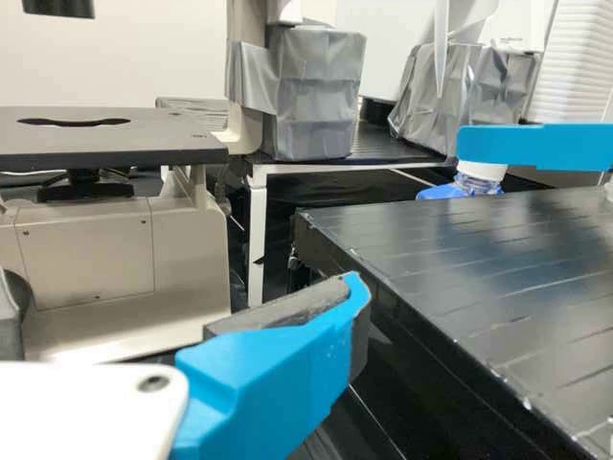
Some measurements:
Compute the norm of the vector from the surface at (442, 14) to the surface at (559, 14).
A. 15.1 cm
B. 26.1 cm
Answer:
A.
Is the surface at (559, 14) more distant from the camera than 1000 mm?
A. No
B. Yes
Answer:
A.
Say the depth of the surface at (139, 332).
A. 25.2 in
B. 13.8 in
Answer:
B.
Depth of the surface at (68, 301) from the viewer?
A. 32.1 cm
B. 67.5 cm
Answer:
A.
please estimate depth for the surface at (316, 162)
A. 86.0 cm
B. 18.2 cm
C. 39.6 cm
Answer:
C.
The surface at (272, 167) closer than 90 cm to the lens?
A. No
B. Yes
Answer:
B.
